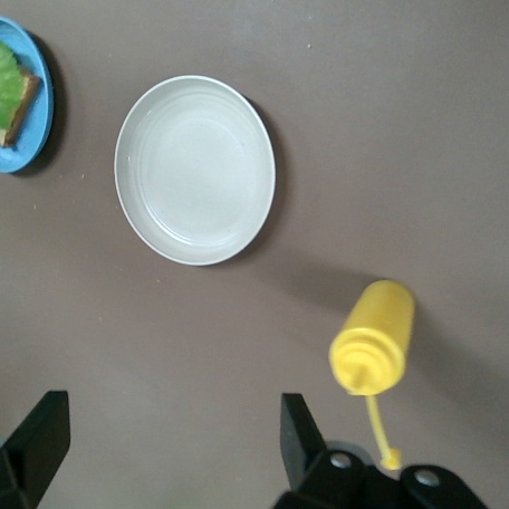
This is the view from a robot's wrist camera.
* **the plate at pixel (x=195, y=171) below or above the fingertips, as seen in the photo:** above
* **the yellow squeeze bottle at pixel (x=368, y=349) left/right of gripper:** right
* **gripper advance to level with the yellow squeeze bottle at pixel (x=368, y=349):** 11.6 cm
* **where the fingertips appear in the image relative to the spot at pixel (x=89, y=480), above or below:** above
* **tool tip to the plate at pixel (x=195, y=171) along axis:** 32.7 cm
